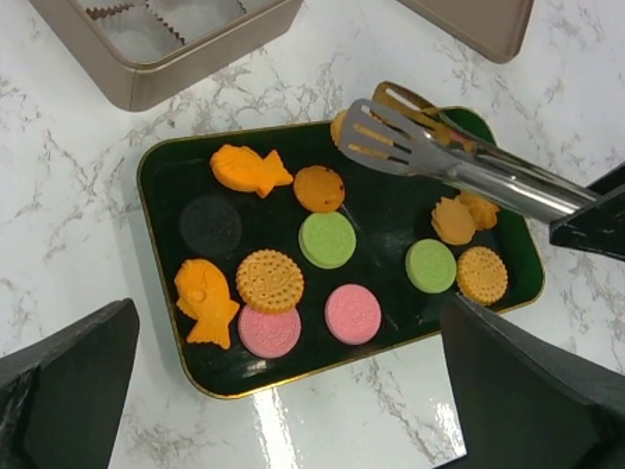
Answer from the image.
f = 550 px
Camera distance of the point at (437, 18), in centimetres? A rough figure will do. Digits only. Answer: 54
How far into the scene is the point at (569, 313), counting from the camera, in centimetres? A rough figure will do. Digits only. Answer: 50
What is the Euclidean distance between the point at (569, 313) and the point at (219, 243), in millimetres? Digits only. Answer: 327
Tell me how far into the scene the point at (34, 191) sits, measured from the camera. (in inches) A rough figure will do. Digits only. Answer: 14
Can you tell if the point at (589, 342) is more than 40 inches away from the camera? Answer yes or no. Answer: No.
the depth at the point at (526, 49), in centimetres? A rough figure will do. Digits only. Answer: 58
